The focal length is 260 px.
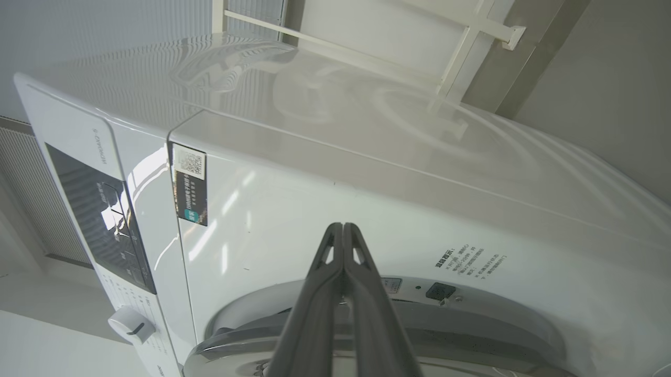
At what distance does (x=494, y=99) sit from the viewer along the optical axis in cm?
86.7

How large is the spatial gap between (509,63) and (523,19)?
161mm

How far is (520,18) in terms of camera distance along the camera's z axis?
33.52 inches

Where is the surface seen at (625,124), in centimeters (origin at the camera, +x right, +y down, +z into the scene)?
(62.6, -13.7, 52.8)

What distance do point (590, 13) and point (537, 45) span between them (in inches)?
5.35

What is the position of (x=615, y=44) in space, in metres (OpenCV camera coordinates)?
(0.681, -0.346, 0.586)

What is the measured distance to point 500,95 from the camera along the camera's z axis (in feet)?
2.77

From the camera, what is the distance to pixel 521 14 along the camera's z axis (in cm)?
85.1

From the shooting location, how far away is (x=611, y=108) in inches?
22.27

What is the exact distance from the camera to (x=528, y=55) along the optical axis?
0.78 metres

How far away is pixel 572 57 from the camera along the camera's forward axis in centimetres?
70.0

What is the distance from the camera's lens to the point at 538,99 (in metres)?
0.76

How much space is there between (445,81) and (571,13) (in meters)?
0.35

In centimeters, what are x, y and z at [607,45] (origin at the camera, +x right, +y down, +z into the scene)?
(68.3, -35.7, 60.9)

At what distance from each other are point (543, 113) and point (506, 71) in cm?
19.5

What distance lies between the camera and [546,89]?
2.446 feet
